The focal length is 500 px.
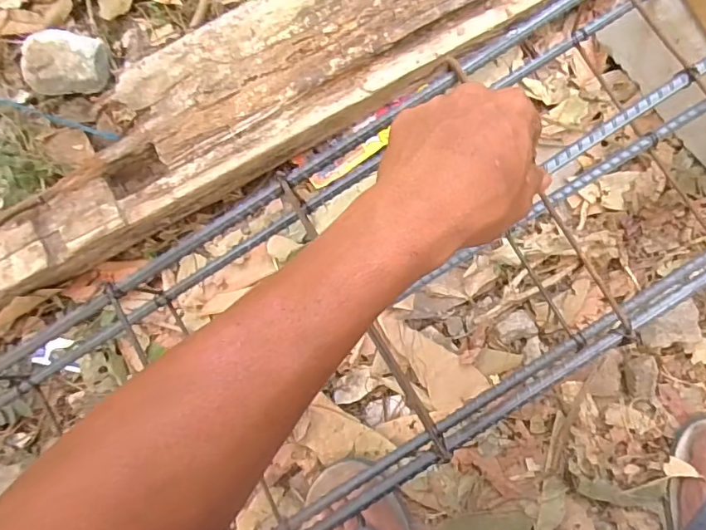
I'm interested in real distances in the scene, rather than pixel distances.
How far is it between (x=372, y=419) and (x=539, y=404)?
6.91 inches

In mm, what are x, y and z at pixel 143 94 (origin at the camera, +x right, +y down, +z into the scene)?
(-210, -172, 526)

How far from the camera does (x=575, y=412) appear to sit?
496mm

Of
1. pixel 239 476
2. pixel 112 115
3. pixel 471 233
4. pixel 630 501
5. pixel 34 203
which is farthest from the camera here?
pixel 112 115

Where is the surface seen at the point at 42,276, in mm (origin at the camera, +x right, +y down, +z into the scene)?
(-309, 11, 531)

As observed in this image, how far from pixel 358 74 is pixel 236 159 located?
0.493 feet

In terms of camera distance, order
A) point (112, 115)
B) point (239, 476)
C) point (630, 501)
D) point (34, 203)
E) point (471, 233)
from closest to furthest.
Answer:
point (239, 476) < point (471, 233) < point (630, 501) < point (34, 203) < point (112, 115)

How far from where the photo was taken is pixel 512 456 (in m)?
0.509

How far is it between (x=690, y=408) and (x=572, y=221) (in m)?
0.222

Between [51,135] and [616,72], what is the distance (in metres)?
0.628

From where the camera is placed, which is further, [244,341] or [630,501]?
[630,501]

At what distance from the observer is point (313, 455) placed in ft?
1.737

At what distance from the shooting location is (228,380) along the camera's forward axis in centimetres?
19.9

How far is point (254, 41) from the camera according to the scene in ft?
1.700

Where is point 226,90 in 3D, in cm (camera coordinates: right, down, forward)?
(-12.6, -17.5, 51.7)

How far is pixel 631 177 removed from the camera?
1.662ft

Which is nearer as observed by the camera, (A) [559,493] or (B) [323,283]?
(B) [323,283]

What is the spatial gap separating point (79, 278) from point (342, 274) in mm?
451

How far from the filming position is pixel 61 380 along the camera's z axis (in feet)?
1.865

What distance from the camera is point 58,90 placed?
1.929ft

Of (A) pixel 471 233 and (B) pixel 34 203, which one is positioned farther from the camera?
(B) pixel 34 203

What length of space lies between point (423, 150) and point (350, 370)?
0.335 metres

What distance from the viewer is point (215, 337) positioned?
0.687ft
